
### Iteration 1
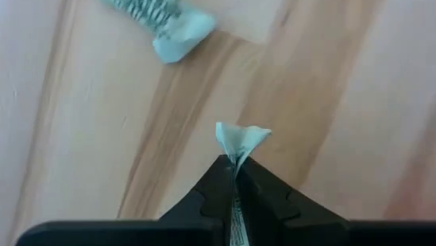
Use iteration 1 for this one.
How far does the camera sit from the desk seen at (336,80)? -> 12.7 cm

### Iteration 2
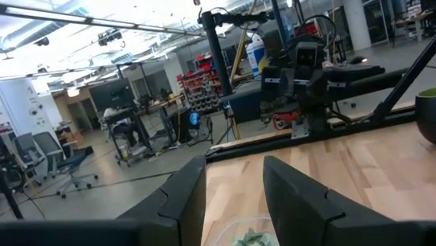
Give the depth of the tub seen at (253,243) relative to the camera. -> 36.1 cm
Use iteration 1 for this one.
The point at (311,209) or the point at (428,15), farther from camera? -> The point at (428,15)
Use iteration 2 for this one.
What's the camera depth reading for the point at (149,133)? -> 494.9 cm
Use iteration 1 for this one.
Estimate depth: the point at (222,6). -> 12.2 cm
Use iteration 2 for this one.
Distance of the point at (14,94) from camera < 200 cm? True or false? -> False
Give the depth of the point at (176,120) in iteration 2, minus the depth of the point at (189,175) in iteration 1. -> 442.1 cm
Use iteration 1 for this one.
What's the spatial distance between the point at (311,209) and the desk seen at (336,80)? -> 8.3 cm
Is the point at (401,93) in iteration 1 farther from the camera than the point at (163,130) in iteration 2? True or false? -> False
